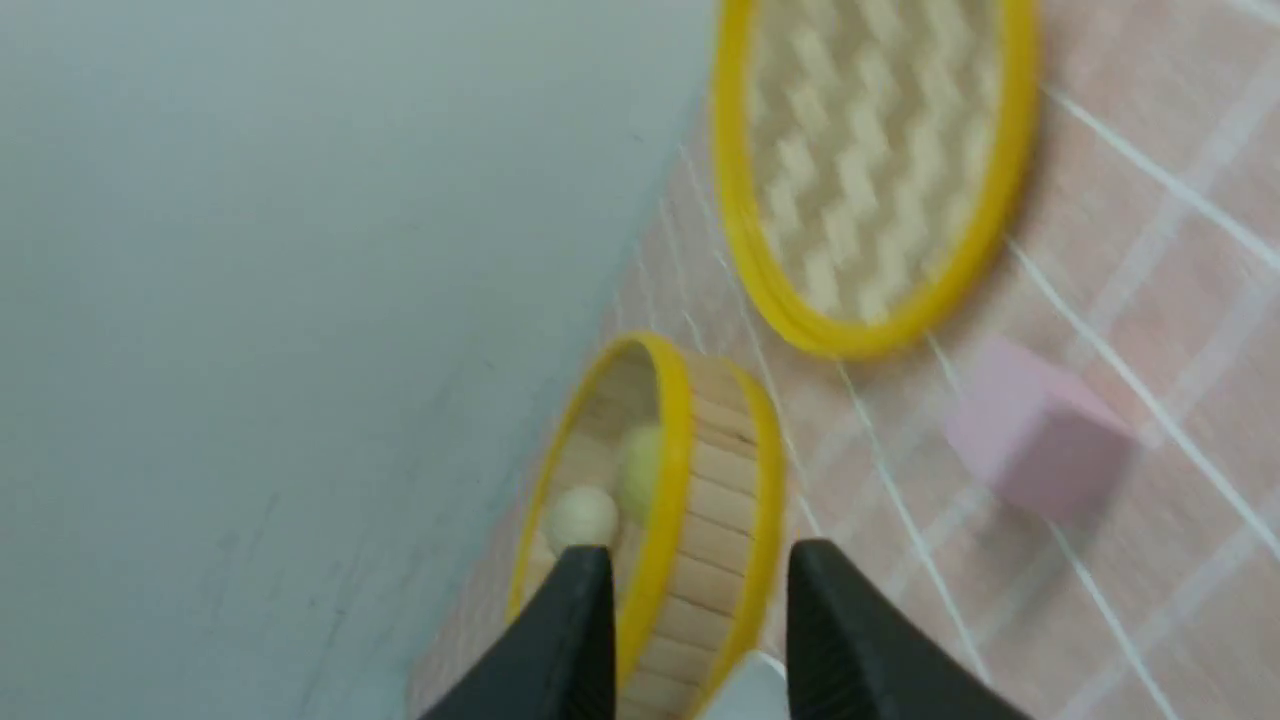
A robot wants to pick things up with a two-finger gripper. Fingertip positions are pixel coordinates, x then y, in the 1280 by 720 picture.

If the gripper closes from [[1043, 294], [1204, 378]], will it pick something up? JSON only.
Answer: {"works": false, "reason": "slips"}

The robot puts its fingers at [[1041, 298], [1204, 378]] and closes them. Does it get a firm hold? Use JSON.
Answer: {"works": false, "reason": "slips"}

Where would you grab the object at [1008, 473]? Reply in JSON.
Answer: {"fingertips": [[1019, 542], [1087, 324]]}

